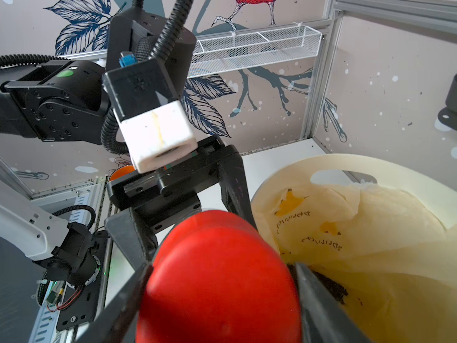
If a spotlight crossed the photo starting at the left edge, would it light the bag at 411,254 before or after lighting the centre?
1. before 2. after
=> 2.
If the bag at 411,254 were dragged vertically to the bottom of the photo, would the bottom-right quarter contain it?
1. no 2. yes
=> 2.
